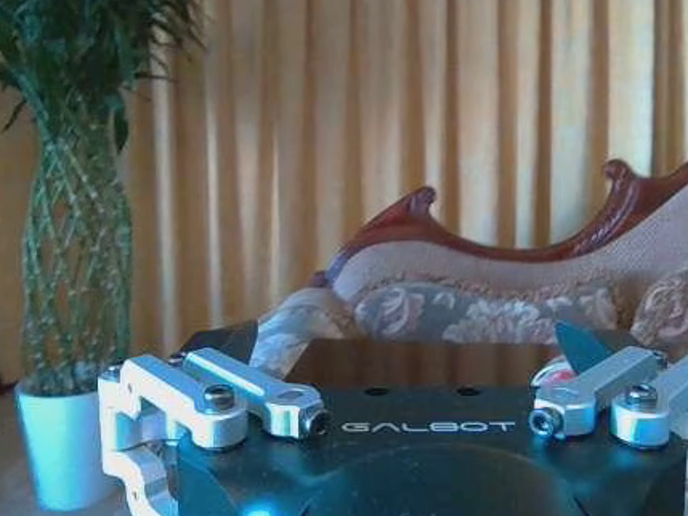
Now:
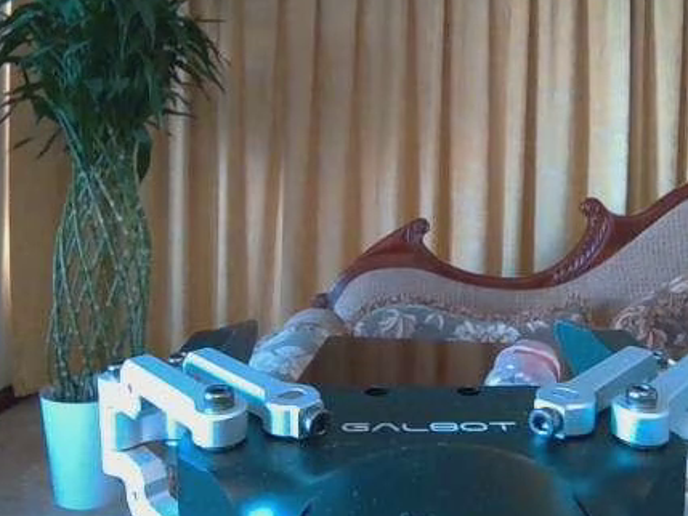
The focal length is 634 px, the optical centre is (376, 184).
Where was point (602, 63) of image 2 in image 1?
[623, 10]
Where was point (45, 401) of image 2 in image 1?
[22, 395]
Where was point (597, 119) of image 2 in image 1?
[618, 72]
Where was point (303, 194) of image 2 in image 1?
[299, 163]
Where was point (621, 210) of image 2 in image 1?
[646, 172]
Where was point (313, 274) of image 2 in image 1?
[313, 249]
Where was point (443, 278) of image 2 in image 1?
[452, 251]
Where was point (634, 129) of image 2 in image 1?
[659, 82]
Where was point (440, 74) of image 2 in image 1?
[444, 27]
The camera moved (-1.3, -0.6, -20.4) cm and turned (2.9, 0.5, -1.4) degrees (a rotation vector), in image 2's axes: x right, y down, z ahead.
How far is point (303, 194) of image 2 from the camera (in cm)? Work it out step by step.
Same point in image 1: (299, 163)
Lens distortion: small
Corrected for the turn = (299, 163) rotated by (-2.9, -0.5, 1.4) degrees = (294, 193)
Disparity in x = 294 - 303 = -9 px, too small to triangulate
Depth by eye ≈ 268.4 cm
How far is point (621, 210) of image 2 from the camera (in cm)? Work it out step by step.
Same point in image 1: (646, 172)
Lens distortion: small
Corrected for the turn = (646, 172) rotated by (-2.9, -0.5, 1.4) degrees = (639, 211)
Disparity in x = 639 - 621 = 18 px
Pixels from centre = 639 - 376 = 263 px
Depth = (focal length * move right - pixels from centre * move ahead) / disparity = (634 * (-1.3) - 263 * (-20.4)) / 18 = (-824.2 - (-5365.2)) / 18 = 4541 / 18 = 252.3 cm
